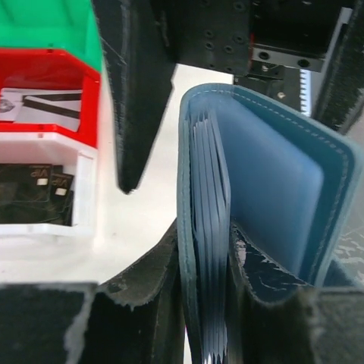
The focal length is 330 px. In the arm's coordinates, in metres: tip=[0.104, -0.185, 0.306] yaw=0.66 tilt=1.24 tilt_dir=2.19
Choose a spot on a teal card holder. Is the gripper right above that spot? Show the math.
Teal card holder: pixel (270, 174)
Spot straight below the gripper: (206, 223)
Offset right in the image: about 0.020 m
Offset up in the image: about 0.009 m
Image right, in the arm's axes = (cos(yaw), sin(yaw)) = (cos(0.66), sin(0.66)) = (0.790, 0.613)
Image up, in the arm's axes = (-sin(yaw), cos(yaw)) = (-0.613, 0.790)
Move = offset right * image right + offset up * image up = 0.020 * (0.790, 0.613) + 0.009 * (-0.613, 0.790) = (0.010, 0.019) m
Goal = tip + move = (0.104, -0.185) + (0.010, 0.019) = (0.114, -0.166) m
Distance to move = sqrt(0.010^2 + 0.019^2) = 0.021 m
Lined up (within 0.02 m)? 0.021 >= 0.02, so no
